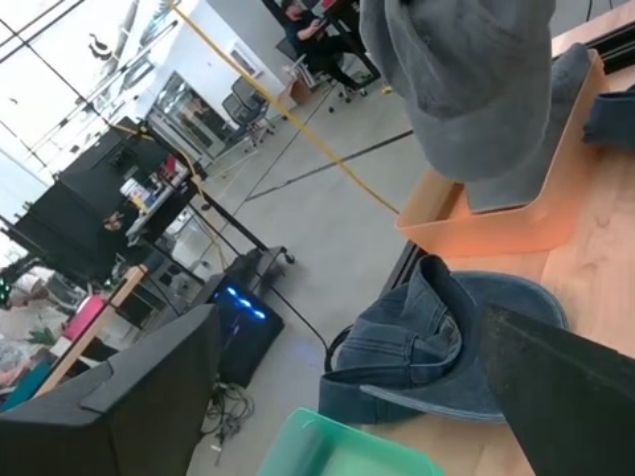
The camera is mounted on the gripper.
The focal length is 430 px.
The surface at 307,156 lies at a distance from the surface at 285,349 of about 9.1 feet.
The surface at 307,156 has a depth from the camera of 15.5 feet.
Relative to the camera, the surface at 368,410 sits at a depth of 1.3 feet.
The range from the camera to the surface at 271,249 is 10.5 feet.
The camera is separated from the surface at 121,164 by 8.5 feet.
